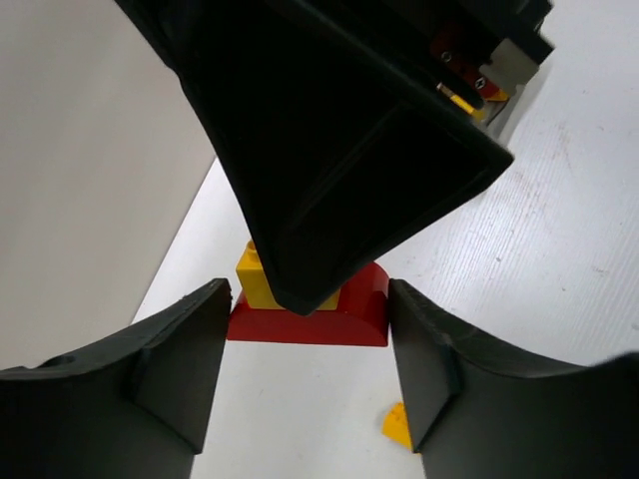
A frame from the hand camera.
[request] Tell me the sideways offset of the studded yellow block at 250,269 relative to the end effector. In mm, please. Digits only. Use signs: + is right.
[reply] -17
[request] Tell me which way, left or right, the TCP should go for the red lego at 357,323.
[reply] right
